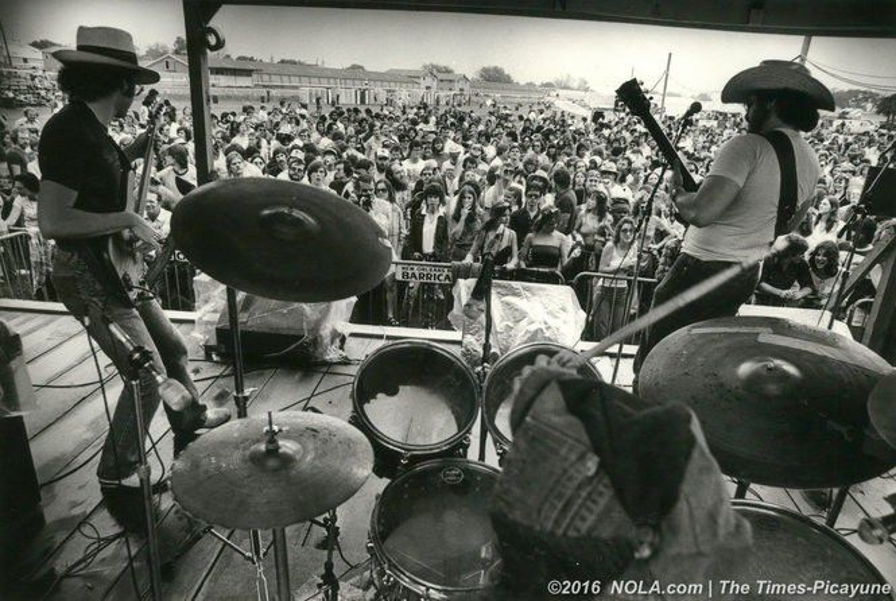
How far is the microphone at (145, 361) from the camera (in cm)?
152.3
